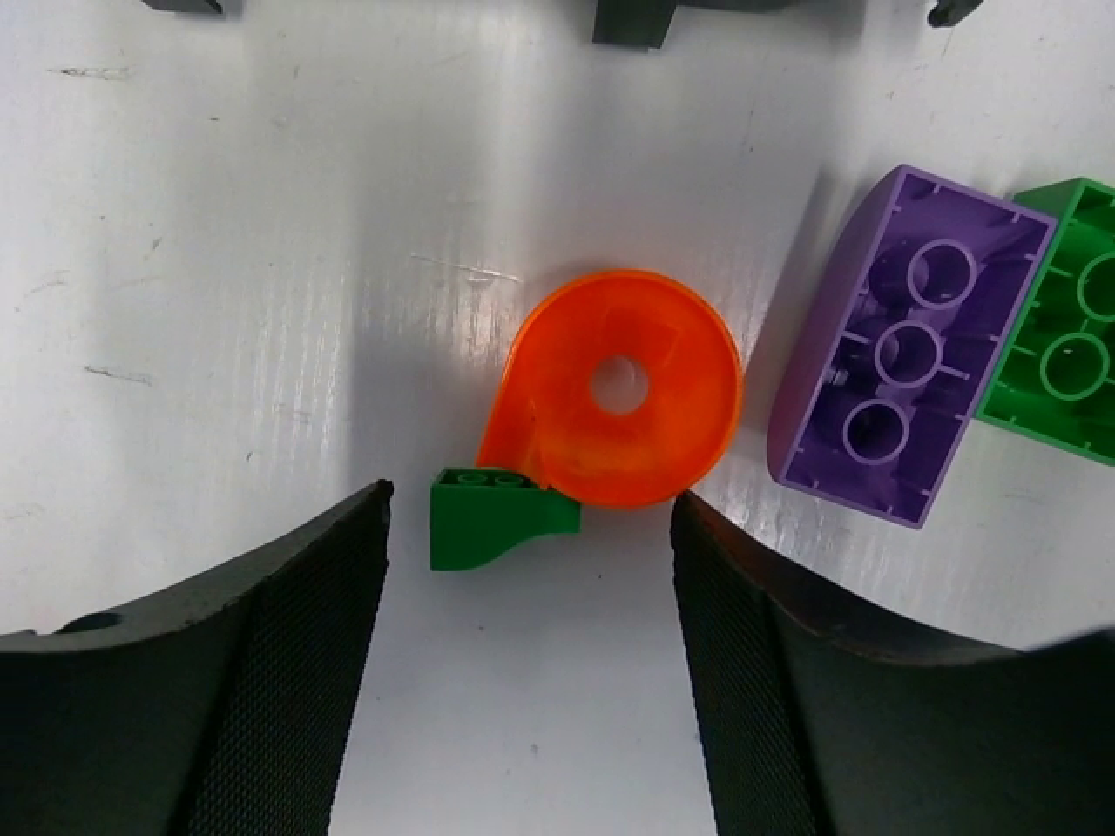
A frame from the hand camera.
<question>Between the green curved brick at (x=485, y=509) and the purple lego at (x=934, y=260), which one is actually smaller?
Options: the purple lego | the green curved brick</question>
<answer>the green curved brick</answer>
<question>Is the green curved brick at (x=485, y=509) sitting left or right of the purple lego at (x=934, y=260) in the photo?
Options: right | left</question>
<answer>left</answer>
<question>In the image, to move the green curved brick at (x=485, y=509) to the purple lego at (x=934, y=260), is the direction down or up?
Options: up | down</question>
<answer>up</answer>
